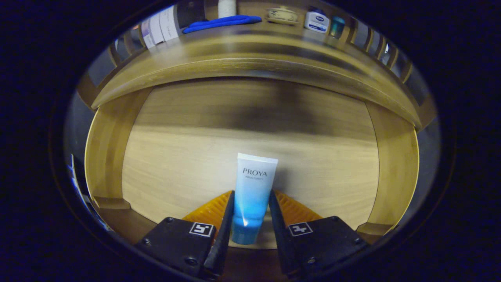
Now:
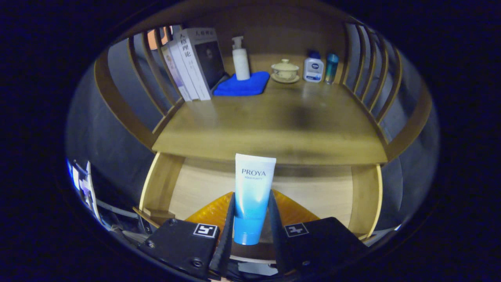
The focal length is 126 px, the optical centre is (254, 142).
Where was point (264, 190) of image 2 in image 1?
moved
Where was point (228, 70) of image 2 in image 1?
[209, 17]
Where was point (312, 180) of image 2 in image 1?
[332, 142]
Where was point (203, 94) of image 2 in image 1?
[170, 33]
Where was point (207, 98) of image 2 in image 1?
[174, 37]
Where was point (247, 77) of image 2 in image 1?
[232, 14]
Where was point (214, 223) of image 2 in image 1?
on the gripper
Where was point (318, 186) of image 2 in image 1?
[341, 153]
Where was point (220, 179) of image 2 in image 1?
[174, 141]
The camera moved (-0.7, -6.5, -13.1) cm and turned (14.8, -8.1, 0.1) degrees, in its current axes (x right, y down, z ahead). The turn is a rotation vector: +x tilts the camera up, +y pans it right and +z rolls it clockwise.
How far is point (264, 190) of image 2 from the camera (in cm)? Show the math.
Match in image 1: it moved, so can't triangulate
Depth: about 12.2 cm
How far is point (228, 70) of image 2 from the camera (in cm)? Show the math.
Match in image 1: (209, 17)
Lens distortion: too large to triangulate
Depth: about 36.8 cm
